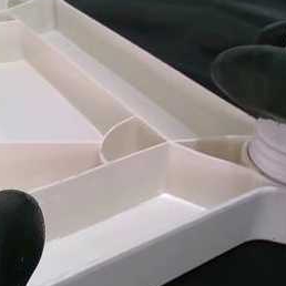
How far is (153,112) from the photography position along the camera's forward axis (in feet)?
0.950

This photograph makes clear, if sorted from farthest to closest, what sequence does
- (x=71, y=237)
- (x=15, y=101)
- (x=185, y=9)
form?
(x=185, y=9)
(x=15, y=101)
(x=71, y=237)

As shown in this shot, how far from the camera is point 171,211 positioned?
0.723 ft

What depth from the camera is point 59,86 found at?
1.030 feet

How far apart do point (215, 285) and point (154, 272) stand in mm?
37

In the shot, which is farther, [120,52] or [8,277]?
[120,52]

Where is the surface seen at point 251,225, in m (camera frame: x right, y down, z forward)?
(0.051, 0.039, 0.211)

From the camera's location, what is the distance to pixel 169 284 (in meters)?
0.205

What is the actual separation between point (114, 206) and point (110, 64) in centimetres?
15.1

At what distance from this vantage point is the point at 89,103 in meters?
0.285

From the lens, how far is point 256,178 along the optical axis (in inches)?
8.07

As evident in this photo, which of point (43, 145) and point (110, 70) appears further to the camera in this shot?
point (110, 70)

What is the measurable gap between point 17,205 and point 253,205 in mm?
136

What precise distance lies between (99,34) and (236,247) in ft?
0.636

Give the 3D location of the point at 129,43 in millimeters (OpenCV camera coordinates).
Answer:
(-9, -67, 315)

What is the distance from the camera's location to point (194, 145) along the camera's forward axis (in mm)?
231

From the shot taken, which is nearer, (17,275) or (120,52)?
(17,275)

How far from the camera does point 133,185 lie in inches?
8.48

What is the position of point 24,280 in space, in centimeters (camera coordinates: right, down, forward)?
(-2.4, 2.8, 8.8)

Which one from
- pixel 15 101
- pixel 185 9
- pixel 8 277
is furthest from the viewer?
pixel 185 9

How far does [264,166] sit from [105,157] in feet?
0.247

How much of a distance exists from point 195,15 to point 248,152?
0.814 feet

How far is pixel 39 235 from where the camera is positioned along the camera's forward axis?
0.319 ft
